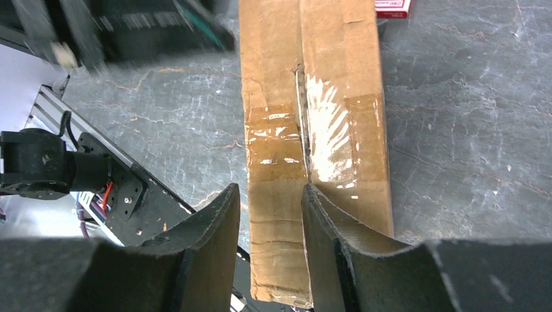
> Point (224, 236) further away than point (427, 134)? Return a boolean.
False
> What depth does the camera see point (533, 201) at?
Approximately 23.6 cm.
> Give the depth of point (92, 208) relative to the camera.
Approximately 49.2 cm.
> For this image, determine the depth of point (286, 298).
Approximately 14.7 cm.
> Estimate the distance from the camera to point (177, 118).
Approximately 42.4 cm.
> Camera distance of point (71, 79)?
Approximately 56.8 cm.
